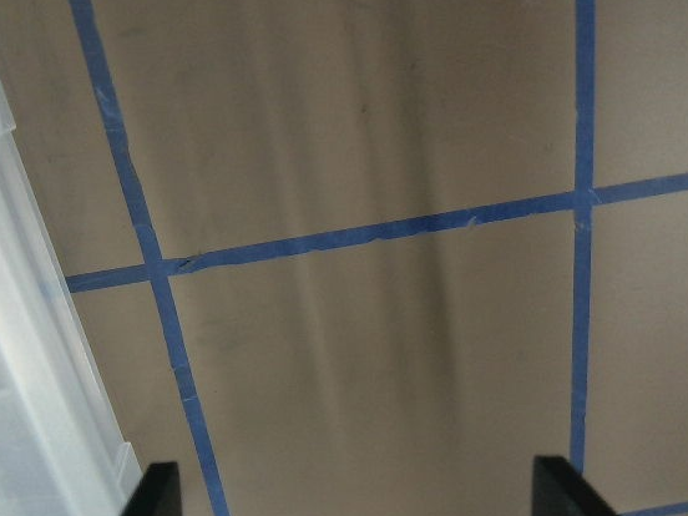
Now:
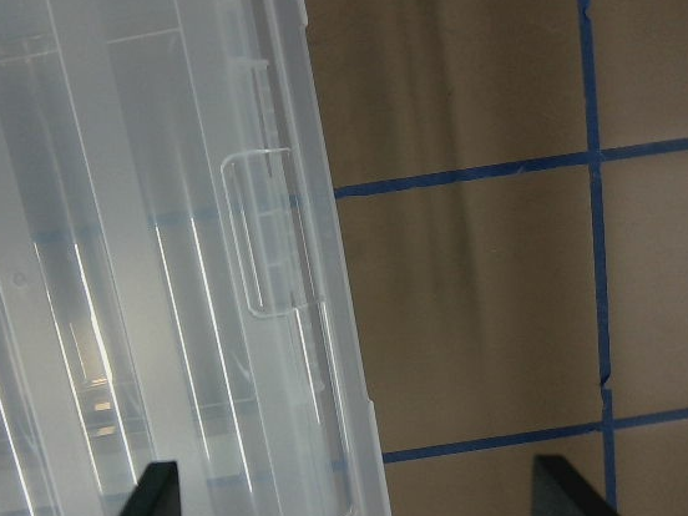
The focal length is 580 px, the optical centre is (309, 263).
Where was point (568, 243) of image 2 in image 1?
[539, 319]
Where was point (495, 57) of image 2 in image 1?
[437, 49]
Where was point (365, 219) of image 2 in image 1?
[242, 298]
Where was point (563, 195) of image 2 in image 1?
[535, 254]
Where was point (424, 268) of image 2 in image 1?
[331, 359]
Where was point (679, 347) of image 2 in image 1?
[678, 438]
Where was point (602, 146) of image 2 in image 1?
[596, 183]
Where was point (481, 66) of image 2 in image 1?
[414, 63]
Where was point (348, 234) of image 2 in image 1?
[218, 318]
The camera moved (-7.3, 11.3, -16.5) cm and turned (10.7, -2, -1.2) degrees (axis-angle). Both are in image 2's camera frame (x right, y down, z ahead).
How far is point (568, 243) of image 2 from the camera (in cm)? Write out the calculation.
Same point in image 1: (539, 319)
Lens distortion: small
Corrected for the turn = (539, 319) rotated by (-10.7, 2, 1.2) degrees = (570, 439)
Parallax in y = 439 - 243 = 196 px
Pixels from centre = 439 - 263 = 176 px
Depth = (focal length × move down - pixels from centre × move ahead) / parallax = (580 × 11.3 - 176 × (-16.5)) / 196 = (6554 - (-2904)) / 196 = 9458 / 196 = 48.3 cm
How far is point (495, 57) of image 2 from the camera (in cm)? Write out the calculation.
Same point in image 1: (437, 49)
Lens distortion: small
Corrected for the turn = (437, 49) rotated by (-10.7, 2, 1.2) degrees = (455, 167)
Parallax in y = 167 - 57 = 110 px
Pixels from centre = 167 - 263 = -96 px
Depth = (focal length × move down - pixels from centre × move ahead) / parallax = (580 × 11.3 - (-96) × (-16.5)) / 110 = (6554 - 1584) / 110 = 4970 / 110 = 45.2 cm
